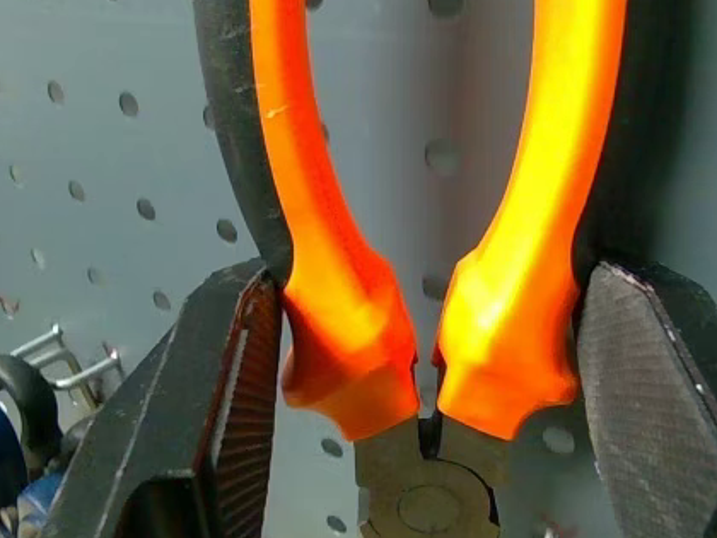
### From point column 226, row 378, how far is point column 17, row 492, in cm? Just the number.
12.2

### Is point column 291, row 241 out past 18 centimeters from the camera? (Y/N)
N

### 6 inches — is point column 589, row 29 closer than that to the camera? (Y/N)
Y

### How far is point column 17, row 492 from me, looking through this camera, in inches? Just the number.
6.4

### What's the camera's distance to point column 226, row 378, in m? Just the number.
0.069

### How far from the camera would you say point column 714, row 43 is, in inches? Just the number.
3.1

